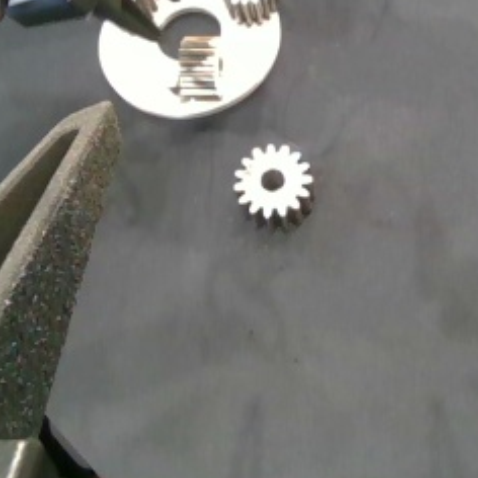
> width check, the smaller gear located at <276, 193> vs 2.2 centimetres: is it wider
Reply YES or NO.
YES
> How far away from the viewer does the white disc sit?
48.4 centimetres
